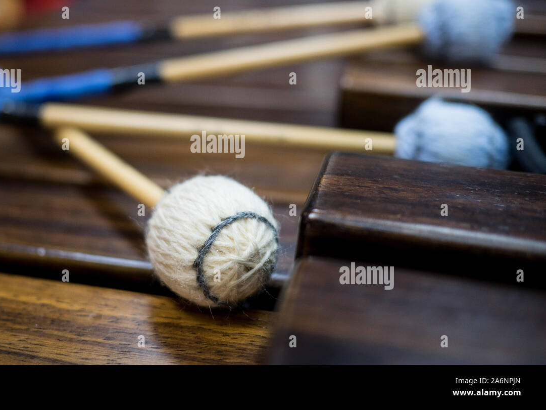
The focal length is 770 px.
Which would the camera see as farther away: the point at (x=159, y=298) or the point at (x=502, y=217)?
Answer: the point at (x=159, y=298)
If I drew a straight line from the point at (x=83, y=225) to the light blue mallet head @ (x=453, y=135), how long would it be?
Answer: around 15.2 cm
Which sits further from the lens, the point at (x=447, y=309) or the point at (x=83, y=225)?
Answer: the point at (x=83, y=225)
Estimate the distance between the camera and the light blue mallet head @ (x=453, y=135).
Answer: around 30.5 cm
